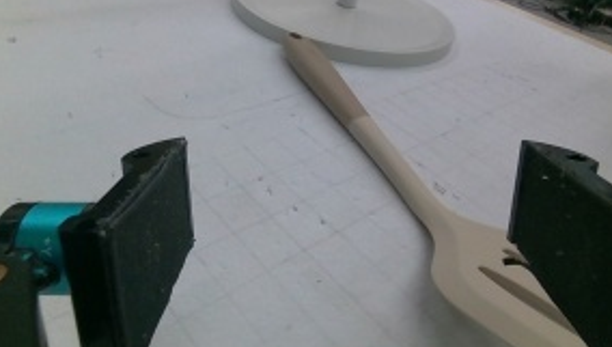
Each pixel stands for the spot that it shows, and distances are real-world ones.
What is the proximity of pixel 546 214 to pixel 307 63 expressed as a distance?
0.791ft

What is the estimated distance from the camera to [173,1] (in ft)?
1.315

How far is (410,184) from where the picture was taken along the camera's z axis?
24.0cm

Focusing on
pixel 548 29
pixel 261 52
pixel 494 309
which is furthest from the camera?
pixel 548 29

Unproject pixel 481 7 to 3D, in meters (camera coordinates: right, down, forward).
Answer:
(0.212, -0.201, 0.553)

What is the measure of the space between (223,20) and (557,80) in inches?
11.61

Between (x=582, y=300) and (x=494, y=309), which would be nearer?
(x=582, y=300)

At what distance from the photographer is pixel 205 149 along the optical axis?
0.247m

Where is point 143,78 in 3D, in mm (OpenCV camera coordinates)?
(-103, -60, 292)

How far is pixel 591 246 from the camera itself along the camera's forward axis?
7.9 cm

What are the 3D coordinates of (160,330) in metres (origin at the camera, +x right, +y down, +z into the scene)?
(-0.050, 0.054, 0.164)

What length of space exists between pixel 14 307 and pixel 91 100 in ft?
0.764

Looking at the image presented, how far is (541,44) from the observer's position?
0.478m

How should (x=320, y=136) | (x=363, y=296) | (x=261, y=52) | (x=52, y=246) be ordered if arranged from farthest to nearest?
1. (x=261, y=52)
2. (x=320, y=136)
3. (x=363, y=296)
4. (x=52, y=246)

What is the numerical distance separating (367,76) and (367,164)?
11.1cm

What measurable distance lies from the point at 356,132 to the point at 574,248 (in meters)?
0.192

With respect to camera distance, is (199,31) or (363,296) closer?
(363,296)

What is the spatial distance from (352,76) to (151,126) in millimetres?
154

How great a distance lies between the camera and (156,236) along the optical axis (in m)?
0.083

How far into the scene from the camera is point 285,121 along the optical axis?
281 millimetres

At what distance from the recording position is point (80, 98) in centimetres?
26.4

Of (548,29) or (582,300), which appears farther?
(548,29)

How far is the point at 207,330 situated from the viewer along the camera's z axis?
167mm
